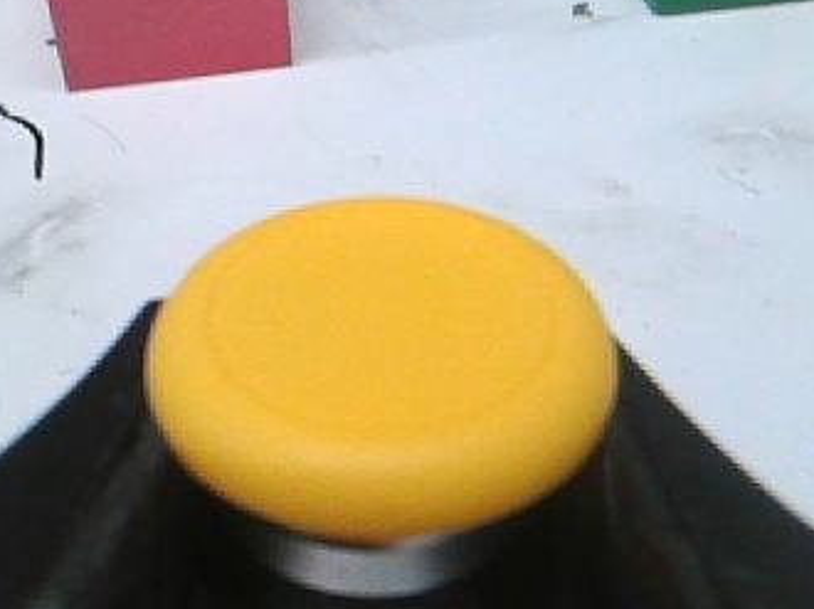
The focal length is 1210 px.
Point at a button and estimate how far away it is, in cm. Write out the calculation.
Pixel: (381, 371)
Endpoints: (157, 413), (604, 324)
Apparent size = √((604 − 157)² + (413 − 324)²) = 456 px
Actual size ≈ 3.7 cm
Distance = focal length × actual size / apparent size = 1210 × 3.7 / 456 = 9.8 cm
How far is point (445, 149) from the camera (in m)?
0.293
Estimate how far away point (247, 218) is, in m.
0.274
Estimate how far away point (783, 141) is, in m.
0.295
